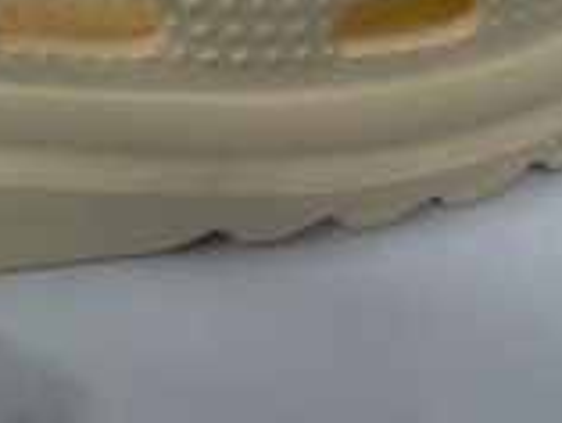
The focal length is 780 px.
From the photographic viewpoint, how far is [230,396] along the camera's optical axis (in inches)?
4.81

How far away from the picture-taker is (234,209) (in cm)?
12.4

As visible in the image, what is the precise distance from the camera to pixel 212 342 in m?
0.13

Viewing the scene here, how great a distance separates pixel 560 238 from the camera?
139 mm

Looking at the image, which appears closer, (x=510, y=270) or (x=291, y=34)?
(x=291, y=34)

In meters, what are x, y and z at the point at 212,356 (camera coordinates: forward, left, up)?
(0.126, 0.011, -0.024)

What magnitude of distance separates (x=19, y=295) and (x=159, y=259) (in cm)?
2.5

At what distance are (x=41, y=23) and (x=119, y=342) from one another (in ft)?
0.18

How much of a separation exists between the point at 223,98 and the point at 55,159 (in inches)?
0.98

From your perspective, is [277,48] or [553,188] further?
[553,188]

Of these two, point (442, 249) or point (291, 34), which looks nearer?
point (291, 34)

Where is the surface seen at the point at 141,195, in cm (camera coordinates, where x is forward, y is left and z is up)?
(11.8, 2.1, 0.2)

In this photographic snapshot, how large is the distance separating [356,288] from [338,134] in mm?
29

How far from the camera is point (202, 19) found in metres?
0.10

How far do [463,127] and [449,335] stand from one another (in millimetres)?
34

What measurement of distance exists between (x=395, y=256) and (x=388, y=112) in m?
0.03

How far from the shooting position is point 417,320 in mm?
130

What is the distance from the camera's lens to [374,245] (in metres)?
0.14

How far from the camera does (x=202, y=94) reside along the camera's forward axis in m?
0.11

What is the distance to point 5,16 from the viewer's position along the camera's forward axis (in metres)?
0.09

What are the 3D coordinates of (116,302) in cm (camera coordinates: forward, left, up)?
(13.1, 2.8, -1.6)
